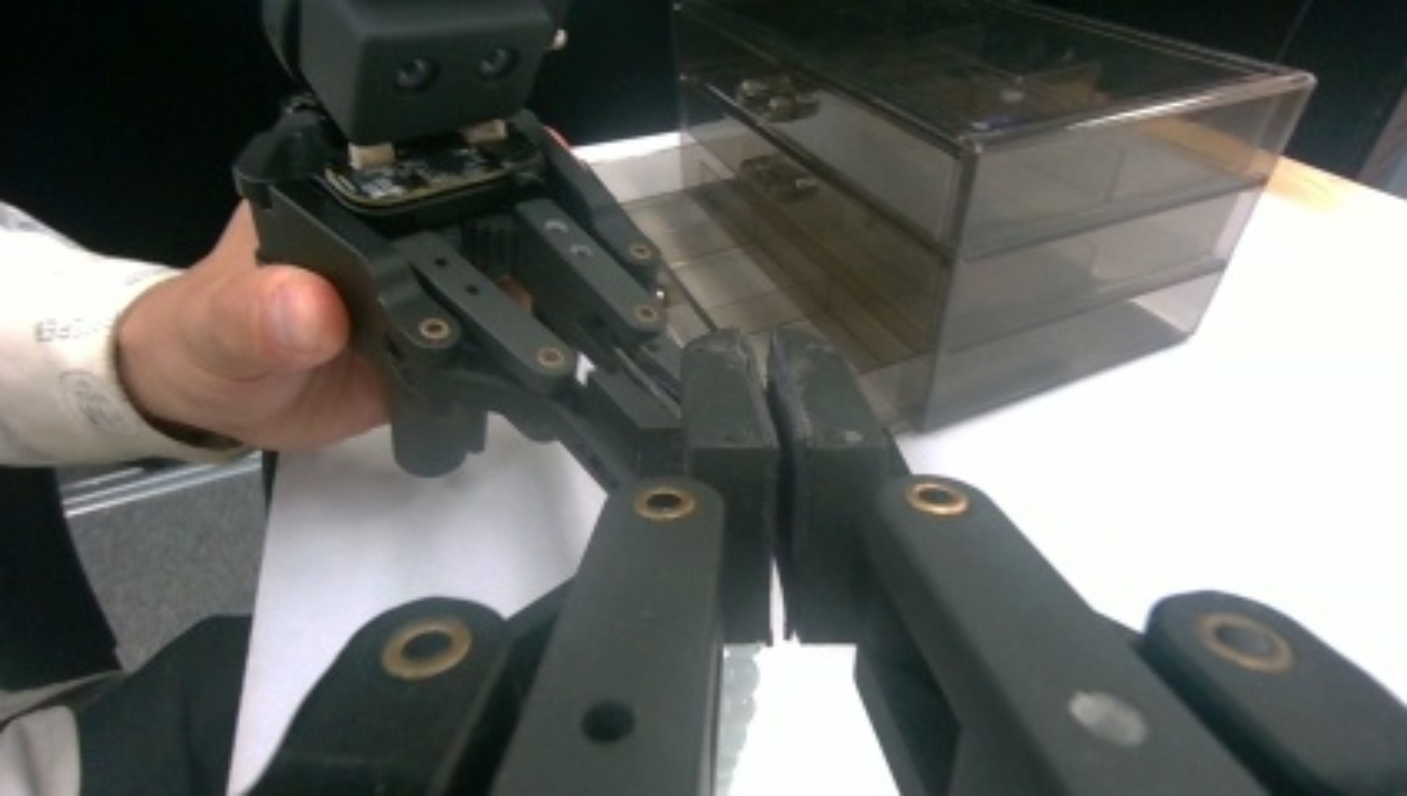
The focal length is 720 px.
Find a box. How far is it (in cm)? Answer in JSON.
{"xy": [980, 167], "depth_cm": 19.4}
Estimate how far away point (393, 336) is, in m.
0.140
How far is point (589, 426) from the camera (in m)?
0.140
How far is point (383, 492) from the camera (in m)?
0.245
